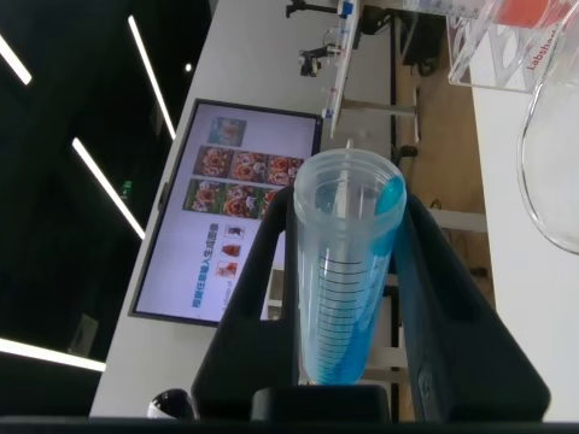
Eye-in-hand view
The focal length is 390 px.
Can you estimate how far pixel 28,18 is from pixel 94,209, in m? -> 2.24 m
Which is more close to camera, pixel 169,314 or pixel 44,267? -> pixel 169,314
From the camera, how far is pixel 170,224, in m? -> 3.04 m
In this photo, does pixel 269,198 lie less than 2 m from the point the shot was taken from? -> no
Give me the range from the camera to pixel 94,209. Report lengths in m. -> 5.15 m
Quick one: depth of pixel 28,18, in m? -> 3.78 m
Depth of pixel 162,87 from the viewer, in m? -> 6.21 m
